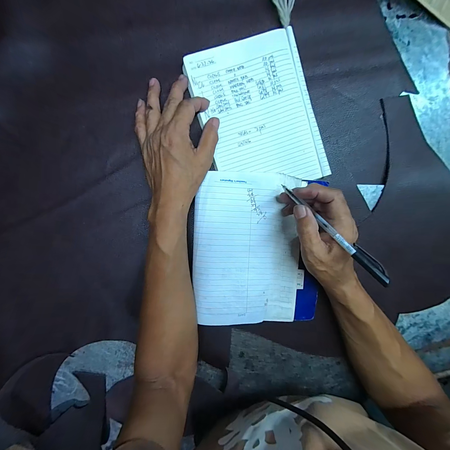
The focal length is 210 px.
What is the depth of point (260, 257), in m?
0.284
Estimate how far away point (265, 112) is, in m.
0.277
